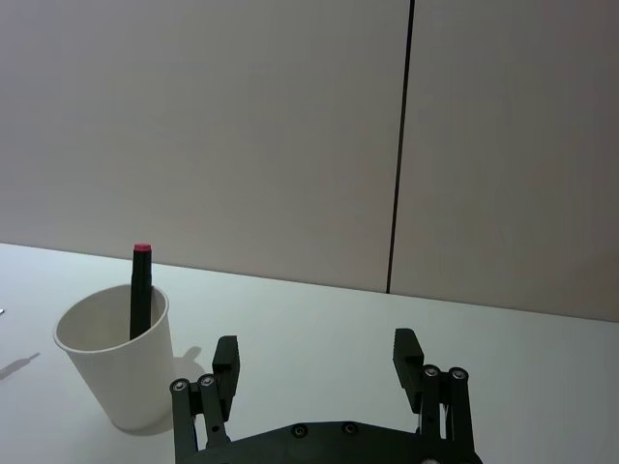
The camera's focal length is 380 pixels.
the spot at (563,121) distance to camera: 377 mm
the spot at (268,310) vs the spot at (429,14) farther: the spot at (268,310)
Distance (the spot at (563,121), the spot at (429,14)): 170 mm
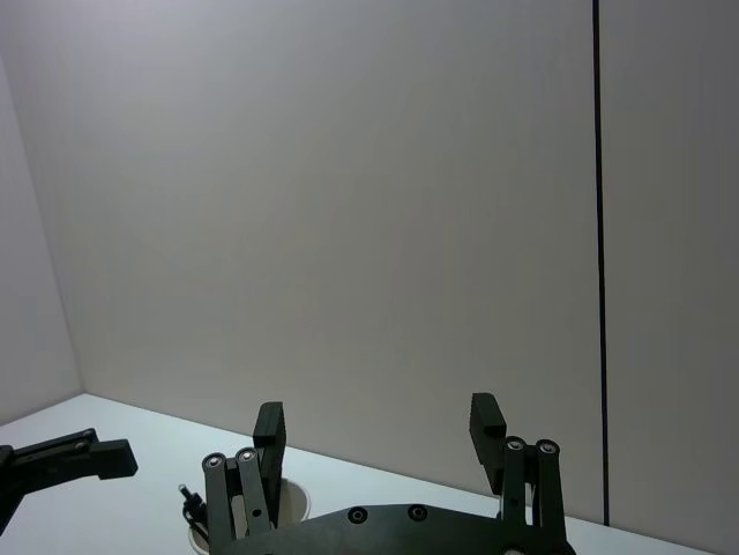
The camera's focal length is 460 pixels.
the spot at (669,480) distance to camera: 413 mm
the spot at (155,132) vs the spot at (359,71) farther: the spot at (155,132)
Distance (the spot at (640,192), the spot at (155,132)): 625 mm
